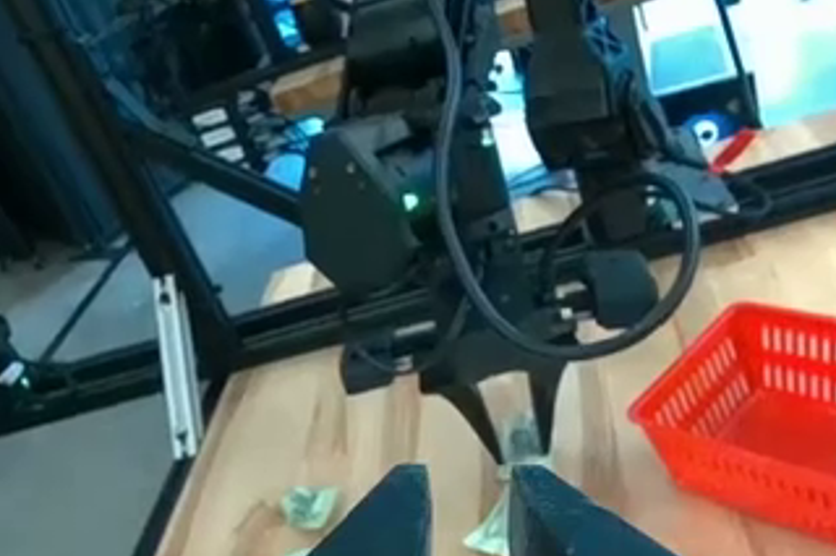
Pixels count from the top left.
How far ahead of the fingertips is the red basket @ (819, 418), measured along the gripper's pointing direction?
approximately 33.3 centimeters
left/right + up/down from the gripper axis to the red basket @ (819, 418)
right 21.8 centimeters and down 13.6 centimeters
